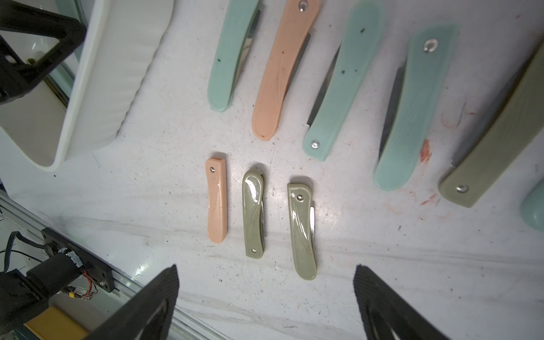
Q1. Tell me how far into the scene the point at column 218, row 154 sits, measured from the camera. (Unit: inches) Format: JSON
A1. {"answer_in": 7.6}

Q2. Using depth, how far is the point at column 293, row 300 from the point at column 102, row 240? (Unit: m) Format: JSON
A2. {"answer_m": 0.355}

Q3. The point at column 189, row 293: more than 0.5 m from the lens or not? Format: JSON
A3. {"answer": false}

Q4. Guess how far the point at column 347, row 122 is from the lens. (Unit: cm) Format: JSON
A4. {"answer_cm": 14.2}

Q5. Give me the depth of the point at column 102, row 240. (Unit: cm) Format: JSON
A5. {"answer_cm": 35.0}

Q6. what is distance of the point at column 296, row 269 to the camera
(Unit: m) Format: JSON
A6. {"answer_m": 0.193}

